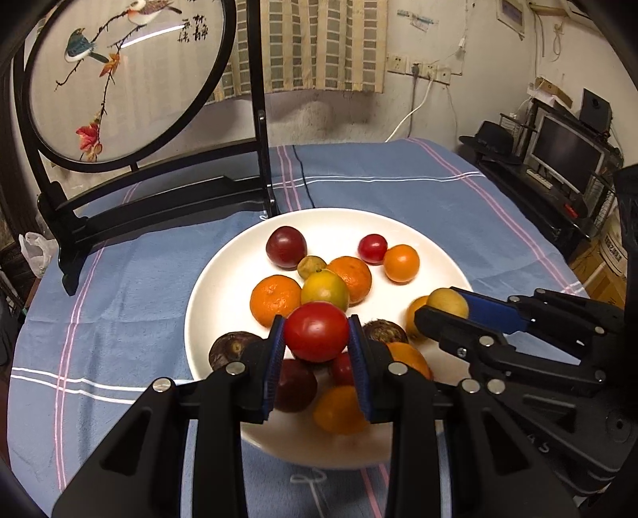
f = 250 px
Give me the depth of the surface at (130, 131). About 19.7 cm.
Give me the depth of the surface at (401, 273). About 22.6 cm.
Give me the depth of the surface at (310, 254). About 26.7 cm.
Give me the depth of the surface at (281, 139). About 91.8 cm.
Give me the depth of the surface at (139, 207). About 26.8 cm.
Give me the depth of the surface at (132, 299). About 22.6 cm.
